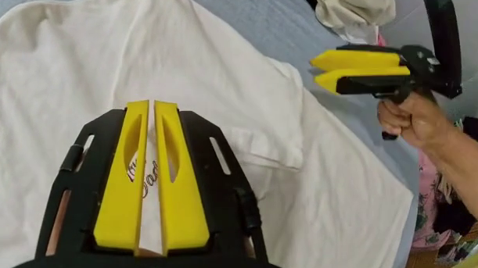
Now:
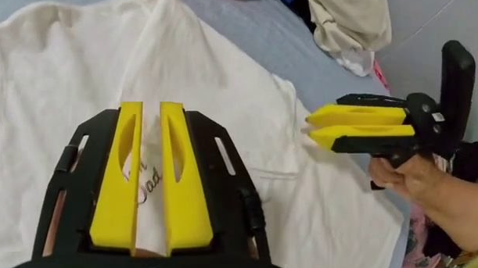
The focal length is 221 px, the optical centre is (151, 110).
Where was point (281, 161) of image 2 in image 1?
[284, 150]
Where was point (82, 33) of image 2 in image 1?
[72, 29]
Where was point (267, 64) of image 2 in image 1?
[267, 45]
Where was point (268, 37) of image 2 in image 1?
[267, 17]
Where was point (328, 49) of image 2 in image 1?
[331, 25]
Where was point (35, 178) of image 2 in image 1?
[36, 180]
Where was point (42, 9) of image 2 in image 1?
[30, 9]
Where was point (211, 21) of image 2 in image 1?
[206, 4]
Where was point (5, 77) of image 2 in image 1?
out of view
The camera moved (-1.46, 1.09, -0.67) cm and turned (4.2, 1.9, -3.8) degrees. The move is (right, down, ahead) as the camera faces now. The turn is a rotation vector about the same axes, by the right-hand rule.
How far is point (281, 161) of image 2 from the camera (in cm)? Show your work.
Same point in image 1: (284, 150)
Lens distortion: too large to triangulate
Depth by eye: about 30.0 cm
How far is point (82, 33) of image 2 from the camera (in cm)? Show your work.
Same point in image 1: (72, 29)
Lens distortion: too large to triangulate
Depth by eye: about 31.0 cm
